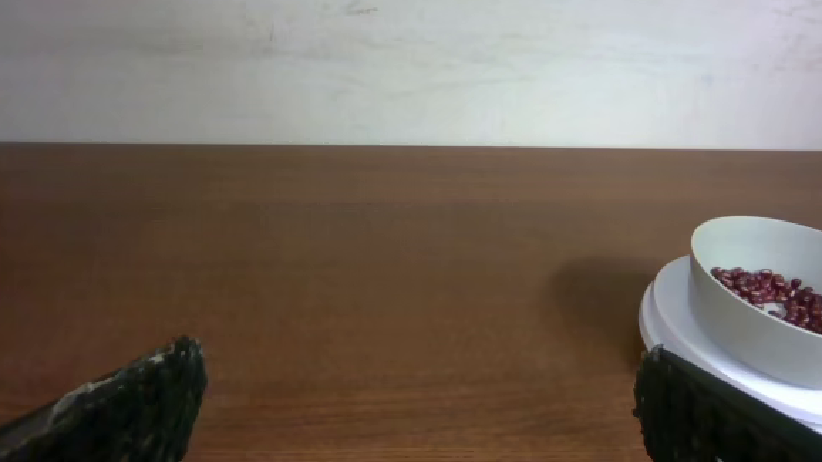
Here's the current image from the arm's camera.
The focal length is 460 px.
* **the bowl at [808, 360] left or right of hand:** Right
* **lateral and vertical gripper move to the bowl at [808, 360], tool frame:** Right: 0.200 meters / down: 0.105 meters
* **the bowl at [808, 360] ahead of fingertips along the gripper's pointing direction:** 0.110 meters
